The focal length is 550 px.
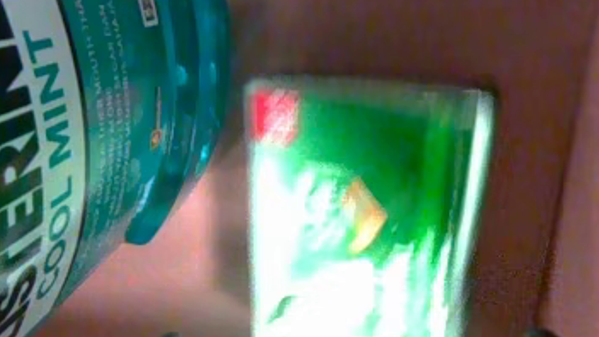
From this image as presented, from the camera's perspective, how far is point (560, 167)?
14.8 cm

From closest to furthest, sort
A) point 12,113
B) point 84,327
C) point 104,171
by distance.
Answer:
point 12,113 < point 104,171 < point 84,327

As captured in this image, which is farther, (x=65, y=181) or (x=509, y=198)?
(x=509, y=198)

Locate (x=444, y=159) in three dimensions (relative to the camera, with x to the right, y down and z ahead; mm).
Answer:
(35, -2, 128)

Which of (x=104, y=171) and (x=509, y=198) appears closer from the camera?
(x=104, y=171)

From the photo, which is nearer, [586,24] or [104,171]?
[104,171]

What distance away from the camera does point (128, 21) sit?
97 mm

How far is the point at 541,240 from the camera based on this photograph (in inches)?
6.16

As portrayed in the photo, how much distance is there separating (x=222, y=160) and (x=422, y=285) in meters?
0.068

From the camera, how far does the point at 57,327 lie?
0.638 feet

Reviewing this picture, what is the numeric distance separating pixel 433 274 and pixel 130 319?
0.106m

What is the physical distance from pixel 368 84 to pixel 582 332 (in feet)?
0.278

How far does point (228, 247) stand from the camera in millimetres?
174

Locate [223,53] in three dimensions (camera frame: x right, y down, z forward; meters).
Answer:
(-0.019, -0.030, 0.144)

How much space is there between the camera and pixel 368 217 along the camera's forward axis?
13.7cm

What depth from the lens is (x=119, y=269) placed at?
0.183 meters

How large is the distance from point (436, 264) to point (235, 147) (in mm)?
67

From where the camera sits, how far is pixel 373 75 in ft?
0.490

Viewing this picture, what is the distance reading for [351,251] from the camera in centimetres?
14.1

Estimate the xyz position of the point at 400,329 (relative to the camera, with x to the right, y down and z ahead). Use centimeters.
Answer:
(2.7, 4.2, 14.3)

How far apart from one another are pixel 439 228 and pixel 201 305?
0.287 ft

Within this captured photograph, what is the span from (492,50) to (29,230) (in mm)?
115

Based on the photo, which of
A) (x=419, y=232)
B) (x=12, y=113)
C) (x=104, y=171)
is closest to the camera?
(x=12, y=113)
